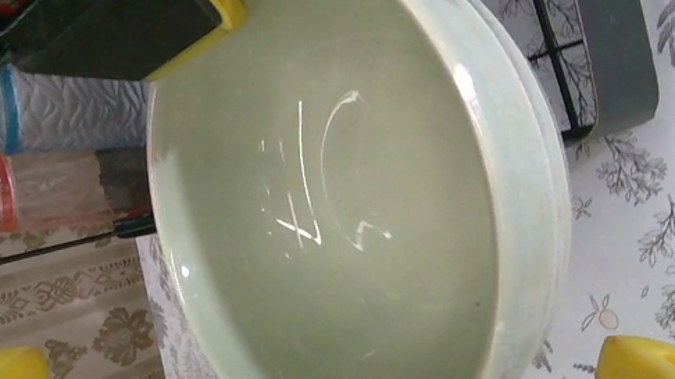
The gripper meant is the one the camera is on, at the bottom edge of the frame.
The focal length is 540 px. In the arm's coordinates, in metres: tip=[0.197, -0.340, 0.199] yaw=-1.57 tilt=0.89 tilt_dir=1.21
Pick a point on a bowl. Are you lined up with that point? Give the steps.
Bowl: at (345, 197)
Spot straight below the gripper: (671, 198)
Gap right in the picture ≈ -0.081 m
Gap up in the picture ≈ 0.004 m
Picture right, in the arm's axes = (cos(yaw), sin(yaw)) = (cos(-1.57), sin(-1.57)) = (0.001, -1.000)
Picture up, in the arm's axes = (-sin(yaw), cos(yaw)) = (1.000, 0.001)
Move = gap right * picture right + gap up * picture up = -0.081 * (0.001, -1.000) + 0.004 * (1.000, 0.001) = (0.004, 0.081) m
Target = tip + move = (0.197, -0.340) + (0.004, 0.081) = (0.201, -0.259) m
Length of the move = sqrt(0.004^2 + 0.081^2) = 0.081 m
Lined up (within 0.02 m)? 0.081 >= 0.02, so no
